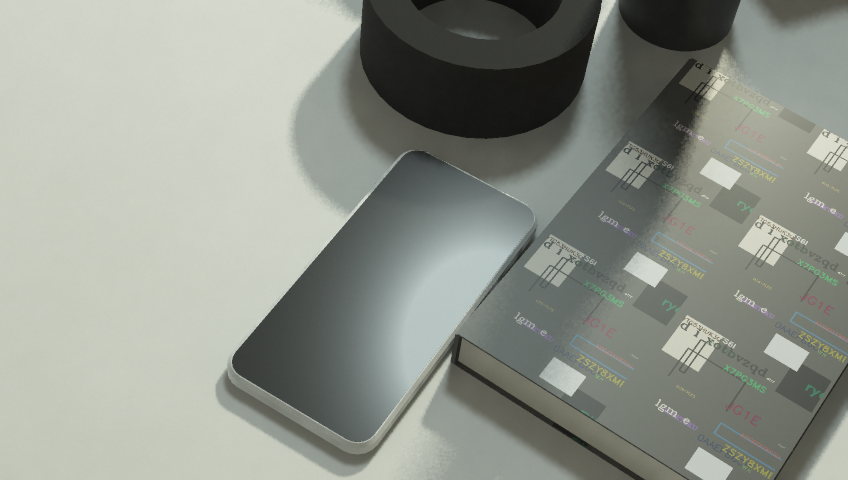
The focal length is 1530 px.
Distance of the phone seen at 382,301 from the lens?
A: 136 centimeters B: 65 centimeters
B: 65 centimeters
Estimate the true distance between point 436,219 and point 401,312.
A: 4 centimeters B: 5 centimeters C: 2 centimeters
B: 5 centimeters
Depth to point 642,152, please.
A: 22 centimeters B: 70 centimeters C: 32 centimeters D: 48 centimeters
B: 70 centimeters
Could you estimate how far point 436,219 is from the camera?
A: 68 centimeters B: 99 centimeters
A: 68 centimeters
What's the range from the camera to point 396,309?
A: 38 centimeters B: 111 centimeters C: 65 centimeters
C: 65 centimeters
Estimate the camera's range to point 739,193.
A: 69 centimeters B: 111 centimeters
A: 69 centimeters
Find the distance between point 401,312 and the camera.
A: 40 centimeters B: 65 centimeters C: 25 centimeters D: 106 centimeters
B: 65 centimeters
